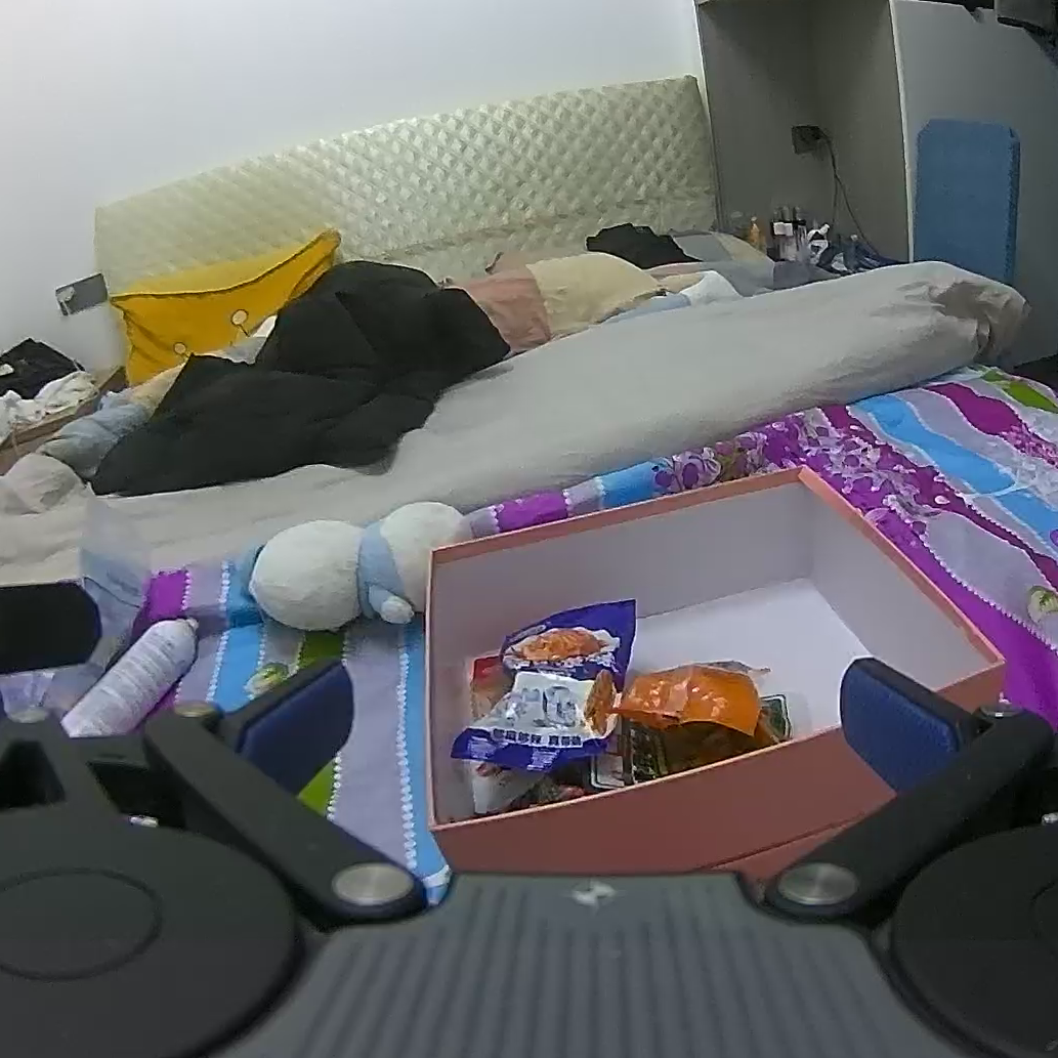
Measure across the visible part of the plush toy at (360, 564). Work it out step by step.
Real span ≈ 8.9 cm
Endpoints: (354, 525), (370, 616)
Span in pixels = sqrt((370 - 354)^2 + (616 - 525)^2) = 92 px
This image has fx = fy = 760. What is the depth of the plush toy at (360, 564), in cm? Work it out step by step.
Depth = focal length * real span / span in pixels = 760 * 8.9 / 92 = 73.5 cm
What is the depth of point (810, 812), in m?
0.394
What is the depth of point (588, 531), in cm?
64.0
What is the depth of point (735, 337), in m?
1.106
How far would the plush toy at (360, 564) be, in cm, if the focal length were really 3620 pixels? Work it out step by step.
Depth = focal length * real span / span in pixels = 3620 * 8.9 / 92 = 350.2 cm
